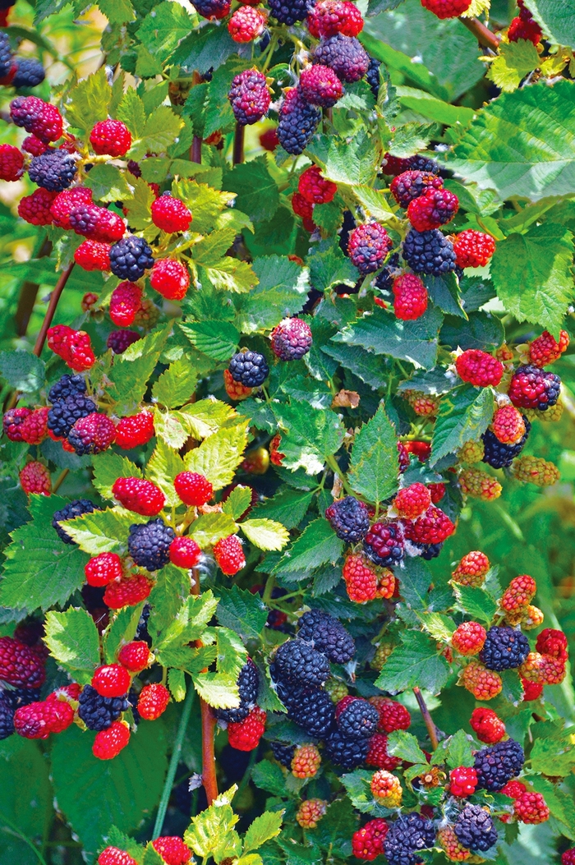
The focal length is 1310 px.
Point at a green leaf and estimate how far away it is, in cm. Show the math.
Position in the image: (374, 459)
Edge pixels: (372, 501), (380, 405)
Apparent size = √((380 - 372)² + (501 - 405)²) = 96 px
Real size ≈ 4.3 cm
Distance from the camera = focal length × real size / apparent size = 1310 × 4.3 / 96 = 58.7 cm
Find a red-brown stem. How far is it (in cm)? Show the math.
Position in the image: (427, 718)
Edge pixels: (416, 687), (436, 747)
Apparent size = √((436 - 416)² + (747 - 687)²) = 63 px
Real size ≈ 2.9 cm
Distance from the camera = focal length × real size / apparent size = 1310 × 2.9 / 63 = 60.3 cm
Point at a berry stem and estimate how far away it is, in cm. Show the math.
Position in the image: (173, 763)
Edge pixels: (156, 837), (190, 682)
Apparent size = √((190 - 156)² + (837 - 682)²) = 159 px
Real size ≈ 7.5 cm
Distance from the camera = focal length × real size / apparent size = 1310 × 7.5 / 159 = 61.8 cm
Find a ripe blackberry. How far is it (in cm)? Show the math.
Position in the image: (296, 121)
Edge pixels: (294, 155), (298, 89)
Apparent size = √((298 - 294)² + (155 - 89)²) = 66 px
Real size ≈ 2.9 cm
Distance from the camera = focal length × real size / apparent size = 1310 × 2.9 / 66 = 57.6 cm
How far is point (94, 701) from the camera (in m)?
0.562
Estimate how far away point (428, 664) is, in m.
0.583
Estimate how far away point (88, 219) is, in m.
0.574
